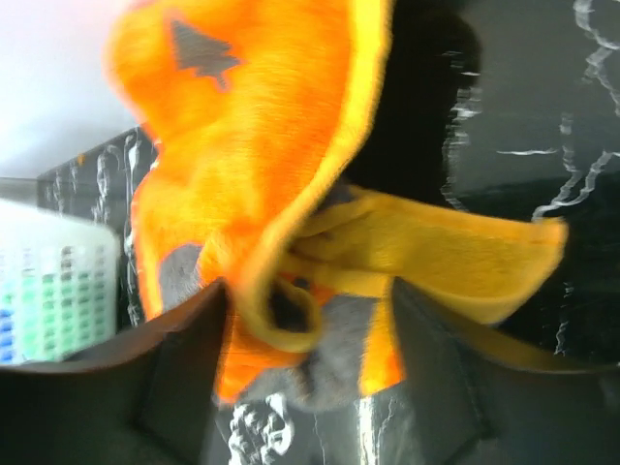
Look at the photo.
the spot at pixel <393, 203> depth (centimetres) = 14.6
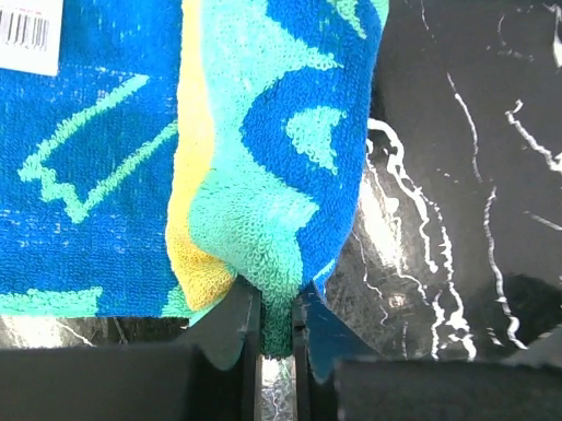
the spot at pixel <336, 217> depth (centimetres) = 13.4
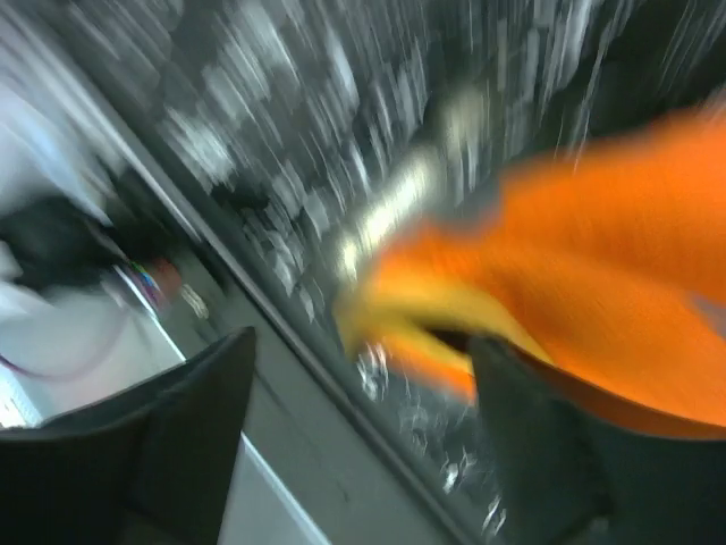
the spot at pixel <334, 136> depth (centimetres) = 36.9
